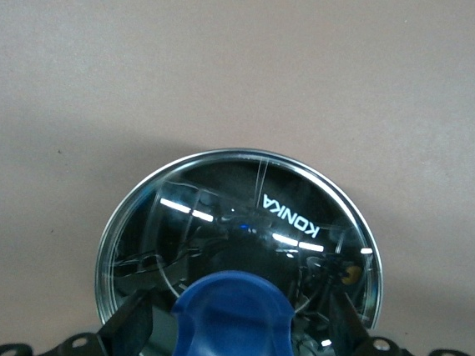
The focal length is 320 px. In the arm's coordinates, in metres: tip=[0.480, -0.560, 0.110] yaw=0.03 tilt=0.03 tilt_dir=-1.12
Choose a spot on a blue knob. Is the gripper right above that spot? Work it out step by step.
Blue knob: pixel (232, 327)
Where the gripper would land: (241, 312)
Gap right in the image ~ -0.003 m
Gap up in the image ~ 0.000 m
Image right, in the arm's axes = (cos(yaw), sin(yaw)) = (cos(0.03), sin(0.03)) = (1.000, 0.030)
Image up, in the arm's axes = (-sin(yaw), cos(yaw)) = (-0.030, 1.000)
Move = gap right * image right + gap up * image up = -0.003 * (1.000, 0.030) + 0.000 * (-0.030, 1.000) = (-0.003, 0.000) m
Target = tip + move = (0.480, -0.560) + (-0.003, 0.000) = (0.477, -0.560) m
Distance to move = sqrt((-0.003)**2 + 0.000**2) = 0.003 m
Lined up (within 0.02 m)? 0.003 < 0.02, so yes
